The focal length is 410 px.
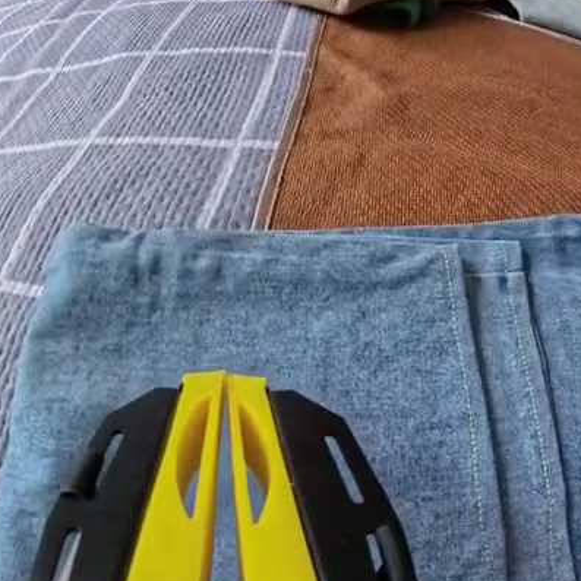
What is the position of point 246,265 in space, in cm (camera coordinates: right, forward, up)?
(-6.1, 58.5, 3.6)

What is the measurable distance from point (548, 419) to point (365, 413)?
0.253m

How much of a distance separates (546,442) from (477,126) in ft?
2.211

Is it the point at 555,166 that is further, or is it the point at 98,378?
the point at 555,166

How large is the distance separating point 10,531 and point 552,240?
35.26 inches

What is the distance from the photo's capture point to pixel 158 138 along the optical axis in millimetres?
840

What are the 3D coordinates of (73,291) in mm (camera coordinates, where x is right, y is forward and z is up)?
(-312, 548, 7)

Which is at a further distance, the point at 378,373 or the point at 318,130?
the point at 318,130

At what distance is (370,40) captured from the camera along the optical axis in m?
1.053

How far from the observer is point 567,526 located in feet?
1.308

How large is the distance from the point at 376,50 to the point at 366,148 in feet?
1.466

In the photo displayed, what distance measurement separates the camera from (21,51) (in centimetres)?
124.5

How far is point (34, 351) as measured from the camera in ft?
1.675

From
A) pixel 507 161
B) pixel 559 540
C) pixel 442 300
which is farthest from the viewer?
pixel 507 161

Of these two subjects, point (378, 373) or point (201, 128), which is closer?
point (378, 373)

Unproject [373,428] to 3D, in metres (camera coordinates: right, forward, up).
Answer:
(0.102, 0.466, -0.159)

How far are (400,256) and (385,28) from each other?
888mm

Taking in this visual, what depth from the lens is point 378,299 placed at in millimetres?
563

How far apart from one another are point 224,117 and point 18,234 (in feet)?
1.623

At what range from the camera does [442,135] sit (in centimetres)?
82.0

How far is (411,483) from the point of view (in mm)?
430

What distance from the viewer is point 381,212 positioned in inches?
27.12

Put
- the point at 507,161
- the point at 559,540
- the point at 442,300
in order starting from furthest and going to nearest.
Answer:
the point at 507,161 → the point at 442,300 → the point at 559,540
